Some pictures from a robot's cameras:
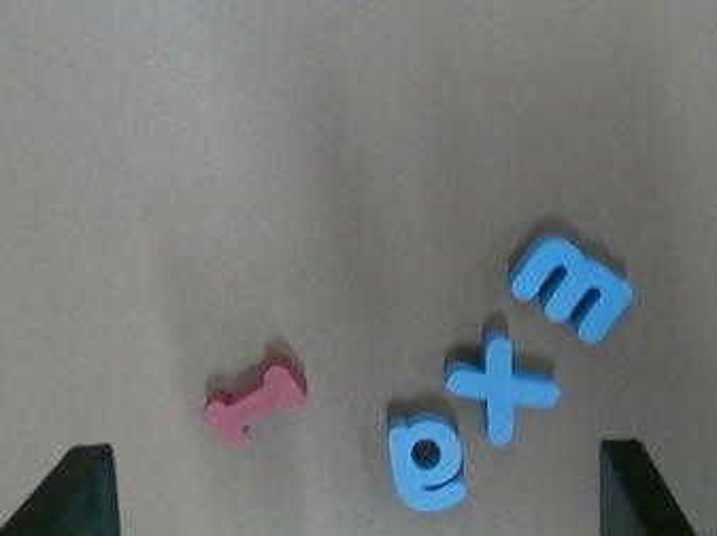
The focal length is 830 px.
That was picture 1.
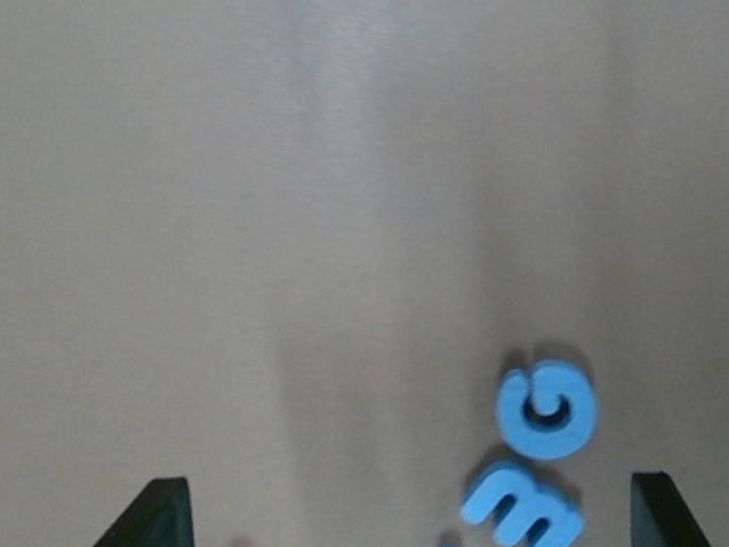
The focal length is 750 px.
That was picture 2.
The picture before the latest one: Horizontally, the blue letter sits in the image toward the right.
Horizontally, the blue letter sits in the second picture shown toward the right.
